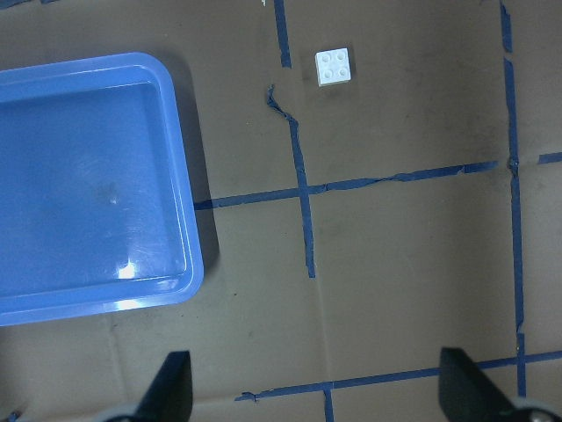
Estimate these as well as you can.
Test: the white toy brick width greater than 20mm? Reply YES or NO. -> YES
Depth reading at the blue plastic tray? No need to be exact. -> roughly 459mm
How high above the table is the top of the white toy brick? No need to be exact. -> roughly 23mm
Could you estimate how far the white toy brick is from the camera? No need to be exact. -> roughly 417mm
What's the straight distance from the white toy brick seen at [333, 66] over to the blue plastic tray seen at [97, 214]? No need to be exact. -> roughly 304mm
